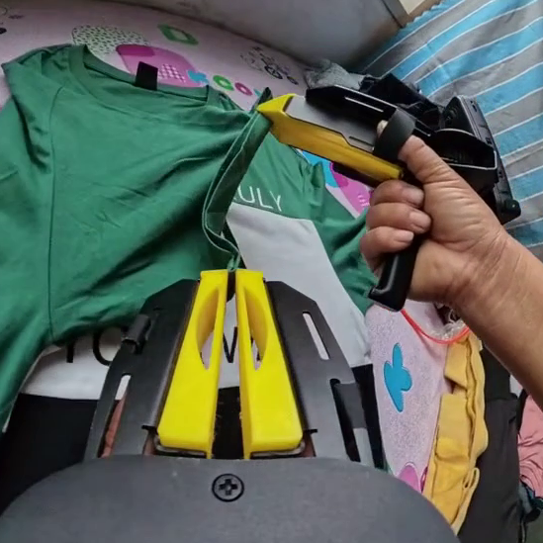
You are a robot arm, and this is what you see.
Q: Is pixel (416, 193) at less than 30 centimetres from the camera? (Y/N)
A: Y
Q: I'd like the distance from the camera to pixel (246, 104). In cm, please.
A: 38.8 centimetres
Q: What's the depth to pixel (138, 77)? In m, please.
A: 0.243 metres
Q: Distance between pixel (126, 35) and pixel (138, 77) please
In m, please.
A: 0.167 metres
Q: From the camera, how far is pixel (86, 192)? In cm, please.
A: 16.0 centimetres
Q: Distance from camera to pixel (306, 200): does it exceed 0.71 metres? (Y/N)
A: N
